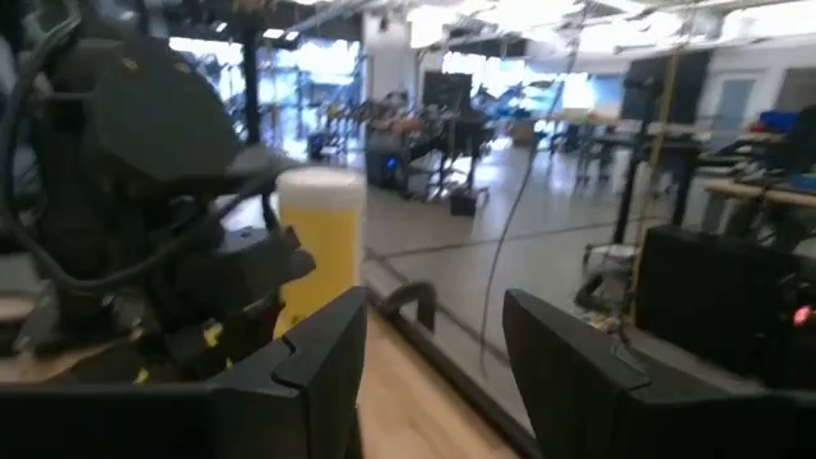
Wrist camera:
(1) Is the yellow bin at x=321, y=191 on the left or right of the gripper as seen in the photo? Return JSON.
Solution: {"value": "left"}
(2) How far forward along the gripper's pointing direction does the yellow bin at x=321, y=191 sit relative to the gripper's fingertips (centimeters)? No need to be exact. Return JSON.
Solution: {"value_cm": 37}
